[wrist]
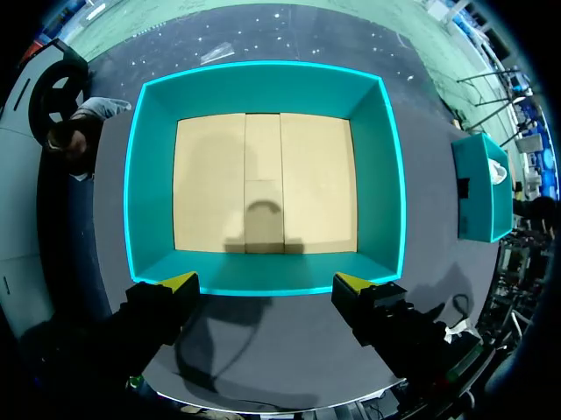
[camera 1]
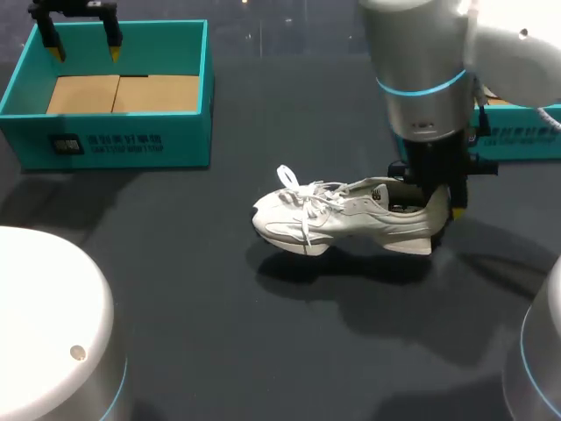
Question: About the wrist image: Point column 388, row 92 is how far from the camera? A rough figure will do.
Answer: 33 cm

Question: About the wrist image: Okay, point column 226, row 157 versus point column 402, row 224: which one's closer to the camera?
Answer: point column 402, row 224

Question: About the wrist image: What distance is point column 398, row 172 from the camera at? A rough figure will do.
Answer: 20 cm

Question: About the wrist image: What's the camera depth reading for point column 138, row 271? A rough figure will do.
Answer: 20 cm

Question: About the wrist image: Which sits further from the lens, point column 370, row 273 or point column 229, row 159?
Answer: point column 229, row 159

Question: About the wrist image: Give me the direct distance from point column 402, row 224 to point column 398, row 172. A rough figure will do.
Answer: 7 cm

